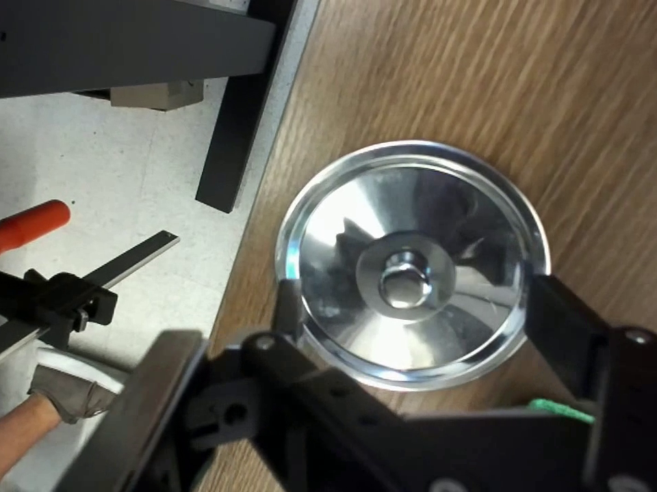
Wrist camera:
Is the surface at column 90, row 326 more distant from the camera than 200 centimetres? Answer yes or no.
no
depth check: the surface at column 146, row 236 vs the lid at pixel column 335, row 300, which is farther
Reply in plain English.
Between the surface at column 146, row 236 and the lid at pixel column 335, row 300, the greater distance from the camera belongs to the surface at column 146, row 236.
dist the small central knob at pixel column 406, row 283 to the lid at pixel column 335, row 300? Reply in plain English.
The direct distance between the small central knob at pixel column 406, row 283 and the lid at pixel column 335, row 300 works out to 2.9 centimetres.
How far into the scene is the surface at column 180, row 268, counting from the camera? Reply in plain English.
Looking through the camera, the surface at column 180, row 268 is about 110.1 centimetres away.
